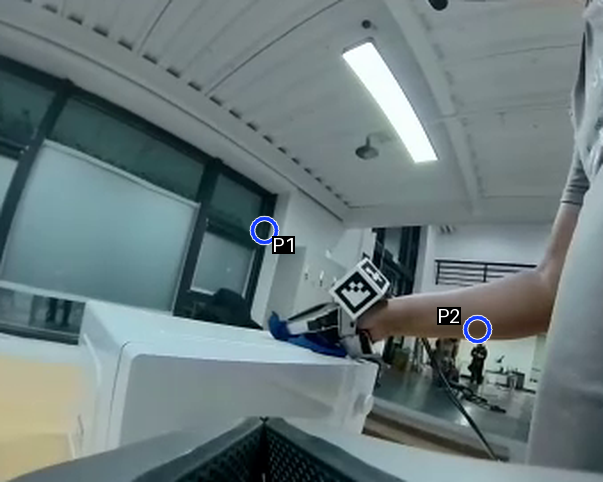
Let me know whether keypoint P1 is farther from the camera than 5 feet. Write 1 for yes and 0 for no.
1

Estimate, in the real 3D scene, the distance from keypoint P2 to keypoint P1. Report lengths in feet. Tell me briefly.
The 3D distance between keypoint P2 and keypoint P1 comes to 10.9 feet.

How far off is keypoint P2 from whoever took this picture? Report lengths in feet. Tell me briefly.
Measured from the camera, keypoint P2 is 1.2 feet away.

